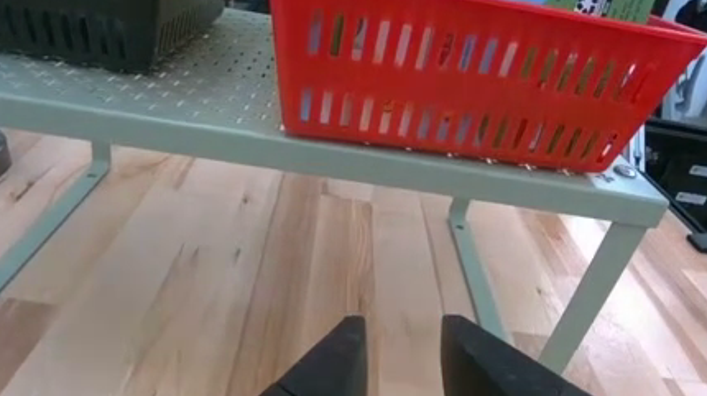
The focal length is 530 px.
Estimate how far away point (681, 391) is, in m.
0.319
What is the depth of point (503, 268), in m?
0.401
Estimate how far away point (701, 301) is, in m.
0.411
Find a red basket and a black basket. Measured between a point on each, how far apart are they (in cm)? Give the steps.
Red basket: pixel (428, 68), depth ≈ 17.9 cm
Black basket: pixel (81, 2), depth ≈ 20.4 cm
Difference in the image plane ≈ 13.5 cm
Depth difference = 20.4 - 17.9 = 2.5 cm
Distance = √(difference in the image plane² + depth difference²) = √(13.5² + 2.5²) = 13.7 cm
